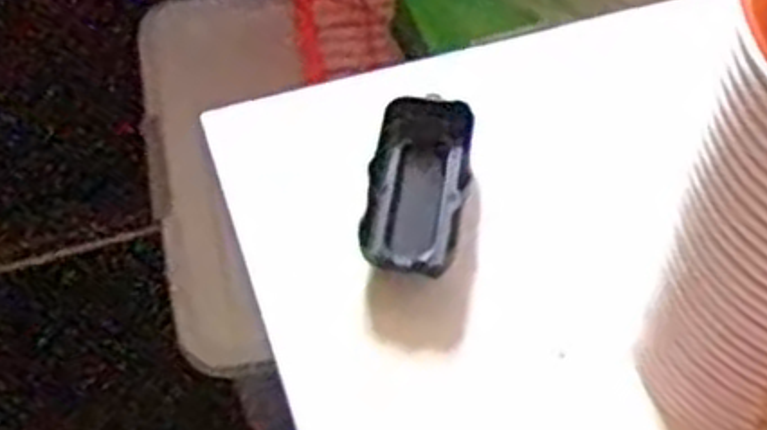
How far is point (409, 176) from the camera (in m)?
0.601
